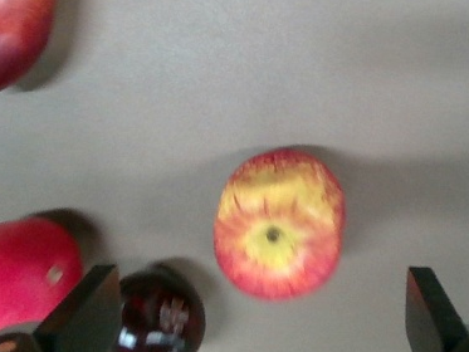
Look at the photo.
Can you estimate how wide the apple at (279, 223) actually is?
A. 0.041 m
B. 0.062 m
B.
